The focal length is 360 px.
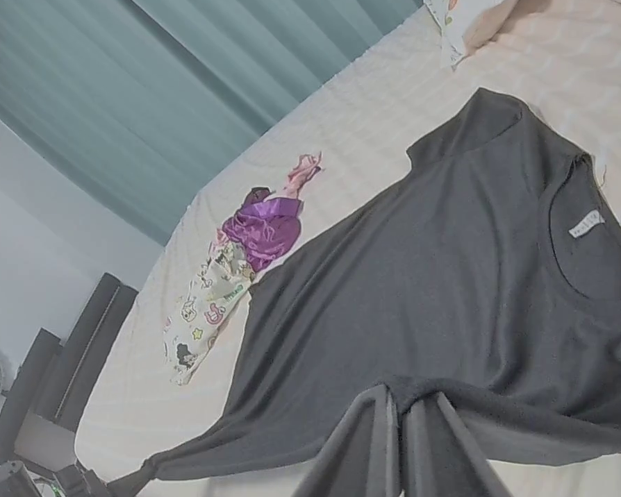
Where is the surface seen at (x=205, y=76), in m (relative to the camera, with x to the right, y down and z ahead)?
(-0.602, -0.908, 1.831)

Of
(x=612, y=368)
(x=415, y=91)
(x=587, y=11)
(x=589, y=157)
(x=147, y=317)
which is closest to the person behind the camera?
(x=612, y=368)

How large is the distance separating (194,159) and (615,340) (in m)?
2.383

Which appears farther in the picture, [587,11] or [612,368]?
[587,11]

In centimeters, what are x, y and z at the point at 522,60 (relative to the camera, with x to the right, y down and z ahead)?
(32.1, -29.0, 44.6)

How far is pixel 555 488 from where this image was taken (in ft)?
0.603

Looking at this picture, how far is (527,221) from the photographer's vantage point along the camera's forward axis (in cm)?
30.3

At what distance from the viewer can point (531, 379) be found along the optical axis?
0.232m

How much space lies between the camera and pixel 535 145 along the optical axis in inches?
13.14

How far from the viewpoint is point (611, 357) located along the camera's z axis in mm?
186

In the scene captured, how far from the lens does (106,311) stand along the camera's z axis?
8.977 feet

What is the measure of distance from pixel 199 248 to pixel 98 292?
79.65 inches

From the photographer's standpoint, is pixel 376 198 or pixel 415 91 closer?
pixel 376 198

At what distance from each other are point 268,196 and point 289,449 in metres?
0.599

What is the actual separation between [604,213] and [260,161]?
1246 millimetres

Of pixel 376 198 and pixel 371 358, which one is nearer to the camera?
pixel 371 358

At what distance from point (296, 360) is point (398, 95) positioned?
1.903ft

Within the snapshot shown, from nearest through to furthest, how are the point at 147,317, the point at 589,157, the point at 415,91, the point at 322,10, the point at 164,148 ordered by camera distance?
the point at 589,157 → the point at 415,91 → the point at 147,317 → the point at 322,10 → the point at 164,148

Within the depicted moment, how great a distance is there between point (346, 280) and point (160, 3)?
185.0cm

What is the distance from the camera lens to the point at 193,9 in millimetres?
1555

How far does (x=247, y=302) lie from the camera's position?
0.723 m

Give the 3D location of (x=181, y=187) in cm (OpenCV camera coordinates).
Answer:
(-90.8, -40.9, 248.9)

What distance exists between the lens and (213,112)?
6.424 feet
